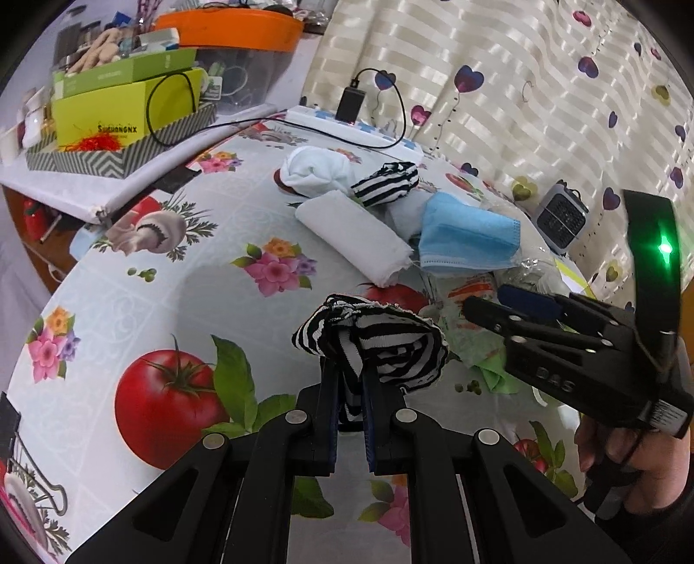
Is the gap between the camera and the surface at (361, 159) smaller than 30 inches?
yes
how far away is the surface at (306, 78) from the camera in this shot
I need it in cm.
It's 43.8 centimetres away.
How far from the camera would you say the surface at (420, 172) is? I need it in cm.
The depth is 41.8 centimetres.
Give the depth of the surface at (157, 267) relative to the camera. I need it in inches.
About 6.0 inches.
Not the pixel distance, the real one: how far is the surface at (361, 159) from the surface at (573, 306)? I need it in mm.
Approximately 341 millimetres.
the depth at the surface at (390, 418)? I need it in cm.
Estimated at 7.7 centimetres.
